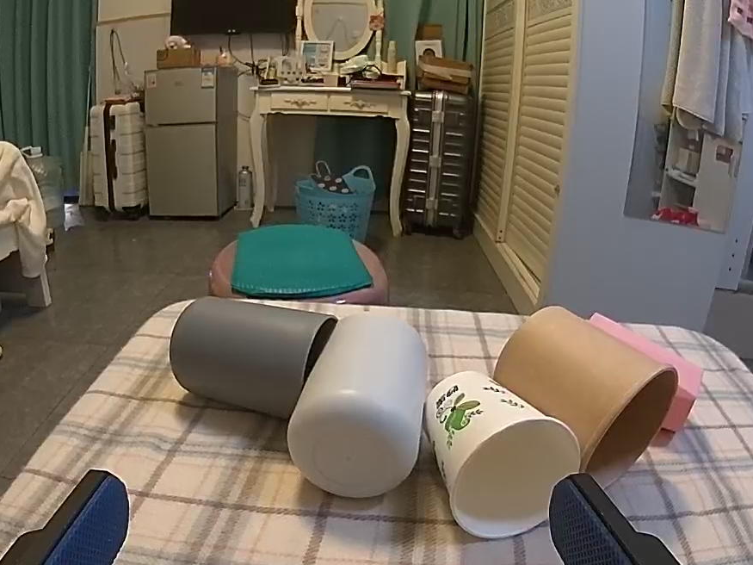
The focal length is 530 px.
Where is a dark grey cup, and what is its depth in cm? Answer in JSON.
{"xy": [244, 355], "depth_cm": 32.2}
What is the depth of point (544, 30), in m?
1.54
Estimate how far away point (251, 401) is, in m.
0.33
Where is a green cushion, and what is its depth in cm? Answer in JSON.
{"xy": [300, 264], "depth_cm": 74.8}
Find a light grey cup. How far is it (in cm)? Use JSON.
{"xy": [356, 419], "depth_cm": 25.7}
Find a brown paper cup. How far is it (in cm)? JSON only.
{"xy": [589, 394], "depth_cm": 25.5}
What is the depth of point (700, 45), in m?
1.02
